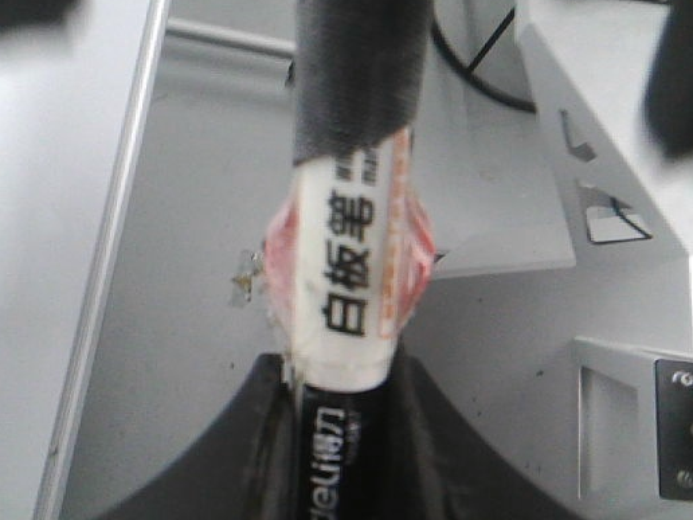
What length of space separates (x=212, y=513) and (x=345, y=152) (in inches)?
2.01

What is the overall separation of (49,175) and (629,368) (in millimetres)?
362

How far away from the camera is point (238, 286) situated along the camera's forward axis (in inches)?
44.56

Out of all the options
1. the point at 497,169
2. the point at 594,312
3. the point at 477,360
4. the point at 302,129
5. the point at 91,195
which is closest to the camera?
the point at 302,129

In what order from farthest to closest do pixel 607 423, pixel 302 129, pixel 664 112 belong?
pixel 607 423 > pixel 664 112 > pixel 302 129

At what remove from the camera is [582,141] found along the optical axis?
477 mm

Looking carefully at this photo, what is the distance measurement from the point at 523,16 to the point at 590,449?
1.123 feet

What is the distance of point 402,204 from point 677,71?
2.61 inches

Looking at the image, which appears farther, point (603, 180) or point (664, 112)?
point (603, 180)

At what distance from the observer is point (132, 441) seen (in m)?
1.05

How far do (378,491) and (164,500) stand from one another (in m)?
0.05

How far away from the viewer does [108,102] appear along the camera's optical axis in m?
0.41

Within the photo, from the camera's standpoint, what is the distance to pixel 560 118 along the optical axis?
1.529ft

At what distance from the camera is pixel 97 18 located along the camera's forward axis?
40.2 cm

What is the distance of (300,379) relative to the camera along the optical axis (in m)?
0.11

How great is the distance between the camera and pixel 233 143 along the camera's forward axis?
3.903 ft

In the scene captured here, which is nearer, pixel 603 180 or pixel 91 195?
pixel 91 195

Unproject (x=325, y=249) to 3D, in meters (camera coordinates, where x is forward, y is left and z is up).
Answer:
(0.101, 0.003, 0.002)

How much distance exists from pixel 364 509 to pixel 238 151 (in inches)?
44.01

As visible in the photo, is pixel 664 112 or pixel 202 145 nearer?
pixel 664 112

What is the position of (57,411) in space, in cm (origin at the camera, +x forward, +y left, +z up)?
(38.3, 16.7, -8.8)

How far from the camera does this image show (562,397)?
1.934 feet

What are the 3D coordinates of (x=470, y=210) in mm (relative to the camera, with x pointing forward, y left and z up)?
(1236, -233, 93)
